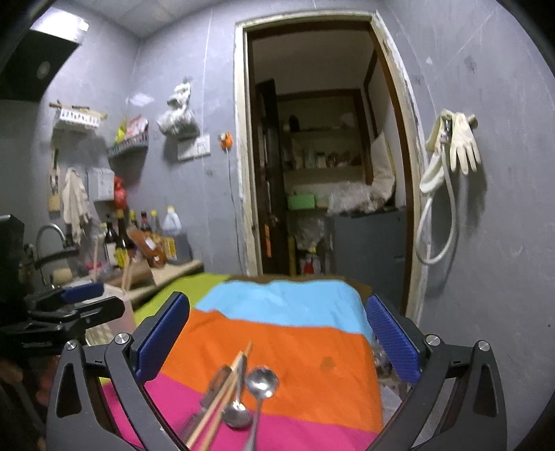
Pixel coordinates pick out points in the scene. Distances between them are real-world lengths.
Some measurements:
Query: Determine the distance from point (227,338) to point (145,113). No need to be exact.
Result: 119 centimeters
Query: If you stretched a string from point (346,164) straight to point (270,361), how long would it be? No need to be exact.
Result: 199 centimeters
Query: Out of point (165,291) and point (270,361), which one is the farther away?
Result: point (165,291)
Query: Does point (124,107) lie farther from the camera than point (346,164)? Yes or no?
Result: no
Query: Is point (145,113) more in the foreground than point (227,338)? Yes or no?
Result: no
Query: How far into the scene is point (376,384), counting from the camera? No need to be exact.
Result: 21 centimeters
